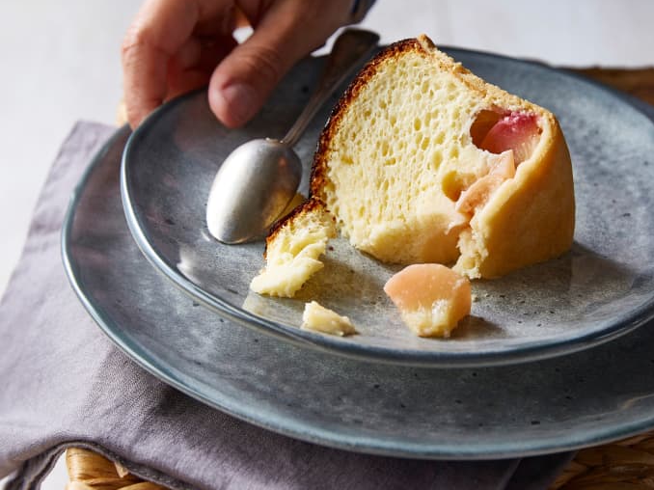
How far should the jaws open to grab the slice of cake at x=431, y=174, in cm?
=> Approx. 8.1cm.
How wide does the peach slice at x=429, y=298 measure, in cm?
=> Approx. 2.9cm.
Let me check the distance from the ceramic plate at x=507, y=310 to the peach slice at x=429, y=298. [cm]
=> Approx. 3.3cm.
